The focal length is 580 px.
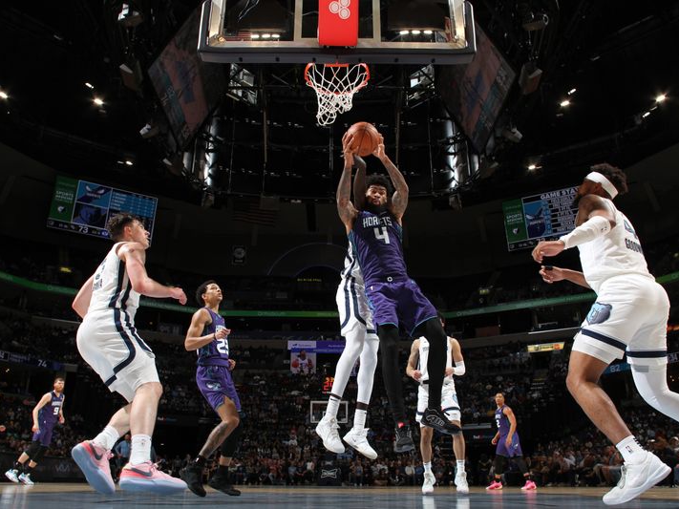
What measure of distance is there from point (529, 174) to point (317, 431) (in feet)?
71.3

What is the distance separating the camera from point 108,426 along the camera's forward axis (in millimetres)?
4546

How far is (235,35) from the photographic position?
7.47 meters

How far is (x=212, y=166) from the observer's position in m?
20.9

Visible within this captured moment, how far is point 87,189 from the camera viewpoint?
26.6m

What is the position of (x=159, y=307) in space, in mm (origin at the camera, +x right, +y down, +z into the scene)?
(-10563, 3077, 33780)

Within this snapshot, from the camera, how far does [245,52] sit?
6.90 meters

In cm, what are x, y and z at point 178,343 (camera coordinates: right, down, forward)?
(-952, 524, 3404)

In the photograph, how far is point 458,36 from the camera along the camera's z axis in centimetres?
724

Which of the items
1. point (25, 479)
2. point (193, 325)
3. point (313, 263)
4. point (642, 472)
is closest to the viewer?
point (642, 472)

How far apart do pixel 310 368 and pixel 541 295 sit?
13.6 m

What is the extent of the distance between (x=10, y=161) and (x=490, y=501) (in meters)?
29.7

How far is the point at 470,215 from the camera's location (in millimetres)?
33884

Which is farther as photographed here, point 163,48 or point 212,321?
point 163,48

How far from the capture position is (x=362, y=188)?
538 cm

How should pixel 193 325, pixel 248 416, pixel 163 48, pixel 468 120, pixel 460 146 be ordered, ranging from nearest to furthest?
pixel 193 325, pixel 163 48, pixel 468 120, pixel 460 146, pixel 248 416

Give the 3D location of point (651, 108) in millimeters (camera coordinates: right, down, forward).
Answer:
(11622, -5436, 21654)

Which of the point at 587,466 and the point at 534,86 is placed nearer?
the point at 534,86

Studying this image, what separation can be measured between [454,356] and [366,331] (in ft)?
12.2

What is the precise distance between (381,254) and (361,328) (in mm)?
844

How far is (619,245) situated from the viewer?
4112 millimetres

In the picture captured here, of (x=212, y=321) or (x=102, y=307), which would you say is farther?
(x=212, y=321)

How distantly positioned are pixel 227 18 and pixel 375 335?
4.93 m
